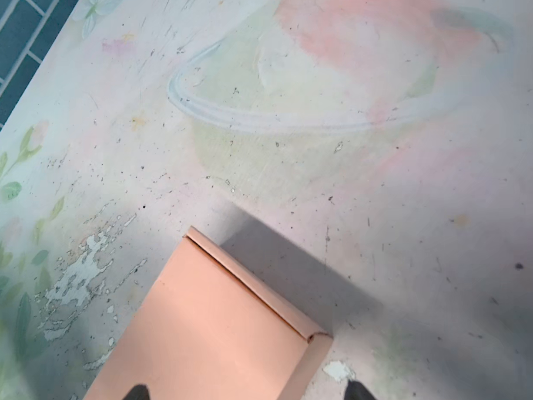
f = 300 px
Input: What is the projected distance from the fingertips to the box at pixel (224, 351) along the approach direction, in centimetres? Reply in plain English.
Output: The along-axis distance from the fingertips to the box at pixel (224, 351) works out to 5.2 cm.
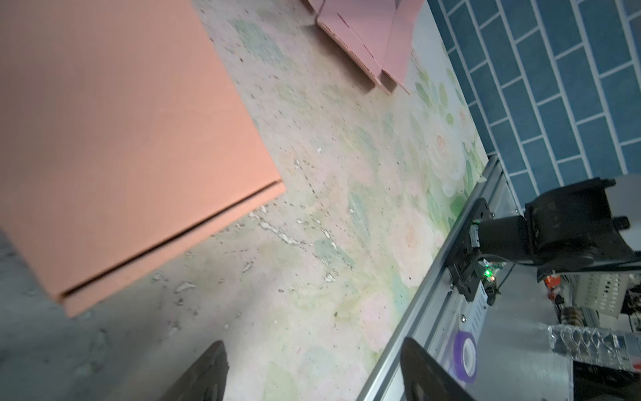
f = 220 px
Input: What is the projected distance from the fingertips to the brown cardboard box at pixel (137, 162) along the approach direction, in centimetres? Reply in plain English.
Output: The along-axis distance from the fingertips to the brown cardboard box at pixel (137, 162) works out to 3.3 cm.
